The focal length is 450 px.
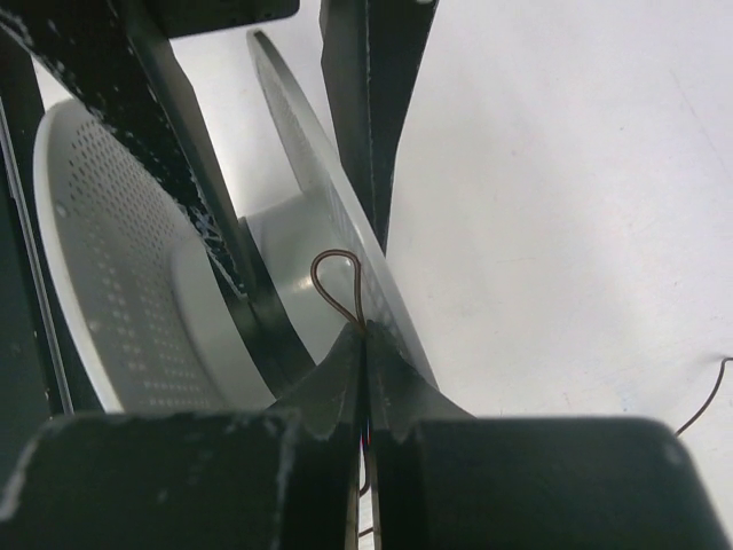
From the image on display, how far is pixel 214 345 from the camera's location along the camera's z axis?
161 millimetres

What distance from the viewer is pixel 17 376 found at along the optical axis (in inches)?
10.88

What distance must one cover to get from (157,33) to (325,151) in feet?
0.149

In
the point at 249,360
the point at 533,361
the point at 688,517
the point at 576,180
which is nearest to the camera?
the point at 688,517

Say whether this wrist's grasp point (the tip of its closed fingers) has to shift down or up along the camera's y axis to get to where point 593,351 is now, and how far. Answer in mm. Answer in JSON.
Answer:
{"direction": "down", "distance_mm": 28}

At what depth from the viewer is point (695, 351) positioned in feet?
0.951

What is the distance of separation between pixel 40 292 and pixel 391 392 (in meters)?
0.301

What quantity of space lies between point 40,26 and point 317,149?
0.062 meters

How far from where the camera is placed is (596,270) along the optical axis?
29.9cm

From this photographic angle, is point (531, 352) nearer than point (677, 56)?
Yes

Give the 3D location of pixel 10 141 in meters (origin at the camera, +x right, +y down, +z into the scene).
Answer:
(-0.253, -0.099, 0.313)

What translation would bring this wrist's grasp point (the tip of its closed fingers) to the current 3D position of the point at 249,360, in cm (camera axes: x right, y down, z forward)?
(-4.2, 1.1, 1.3)

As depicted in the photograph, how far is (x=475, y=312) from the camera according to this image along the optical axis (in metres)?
0.292

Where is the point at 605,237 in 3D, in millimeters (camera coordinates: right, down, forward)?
(162, -30, 304)

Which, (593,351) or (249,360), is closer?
(249,360)

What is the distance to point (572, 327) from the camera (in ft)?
0.956

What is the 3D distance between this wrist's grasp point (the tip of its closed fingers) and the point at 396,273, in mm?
149

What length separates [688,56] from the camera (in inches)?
13.11

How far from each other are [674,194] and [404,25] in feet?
0.993

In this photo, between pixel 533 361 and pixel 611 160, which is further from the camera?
pixel 611 160

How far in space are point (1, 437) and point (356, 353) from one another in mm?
280

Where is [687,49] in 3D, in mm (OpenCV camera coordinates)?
(242, -175, 334)

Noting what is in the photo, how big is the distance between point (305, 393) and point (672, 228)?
0.318 m

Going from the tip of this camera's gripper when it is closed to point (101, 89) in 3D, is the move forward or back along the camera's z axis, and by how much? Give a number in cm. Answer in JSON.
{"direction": "back", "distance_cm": 6.7}

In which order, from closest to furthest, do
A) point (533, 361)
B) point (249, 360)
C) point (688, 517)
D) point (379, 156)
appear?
point (688, 517)
point (379, 156)
point (249, 360)
point (533, 361)

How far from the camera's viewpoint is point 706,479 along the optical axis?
27.5 centimetres

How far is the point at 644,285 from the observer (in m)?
0.298
